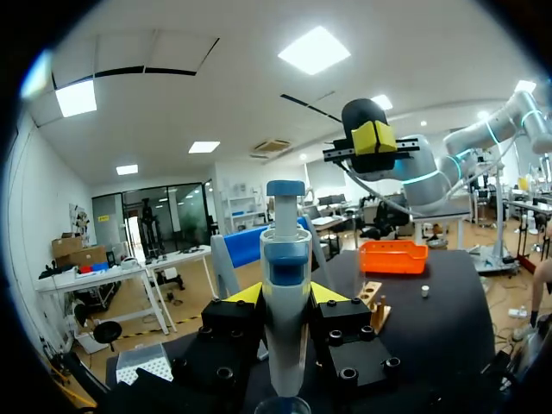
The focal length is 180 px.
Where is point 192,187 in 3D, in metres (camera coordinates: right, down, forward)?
(-3.077, -0.951, 5.504)

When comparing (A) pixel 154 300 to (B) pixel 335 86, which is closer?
(A) pixel 154 300

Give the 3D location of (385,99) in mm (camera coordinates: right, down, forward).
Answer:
(1676, -1944, 2257)

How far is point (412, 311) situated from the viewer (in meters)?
0.339

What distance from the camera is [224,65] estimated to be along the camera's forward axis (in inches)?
53.48

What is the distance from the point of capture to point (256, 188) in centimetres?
547.3

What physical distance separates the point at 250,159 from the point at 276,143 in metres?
1.320

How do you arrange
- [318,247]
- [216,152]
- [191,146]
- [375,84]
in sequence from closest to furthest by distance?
1. [318,247]
2. [375,84]
3. [191,146]
4. [216,152]

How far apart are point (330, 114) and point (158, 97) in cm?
286.6

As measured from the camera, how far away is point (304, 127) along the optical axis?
11.507 feet

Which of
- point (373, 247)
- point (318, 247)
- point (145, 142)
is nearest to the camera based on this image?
point (318, 247)

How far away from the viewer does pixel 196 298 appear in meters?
2.165

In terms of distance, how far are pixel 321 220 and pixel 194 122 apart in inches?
99.61

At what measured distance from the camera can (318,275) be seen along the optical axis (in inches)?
28.77

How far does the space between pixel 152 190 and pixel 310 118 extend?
4971mm

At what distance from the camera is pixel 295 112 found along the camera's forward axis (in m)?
2.812

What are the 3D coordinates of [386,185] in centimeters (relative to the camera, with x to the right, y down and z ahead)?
(294.6, -88.0, 470.1)

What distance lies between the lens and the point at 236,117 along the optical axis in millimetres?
2649

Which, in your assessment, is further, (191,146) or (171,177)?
(171,177)

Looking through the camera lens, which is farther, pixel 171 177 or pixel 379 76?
pixel 171 177

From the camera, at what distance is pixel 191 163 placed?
173.55 inches

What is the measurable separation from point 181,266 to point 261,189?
3.226 m

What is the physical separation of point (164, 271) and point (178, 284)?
33.5 cm
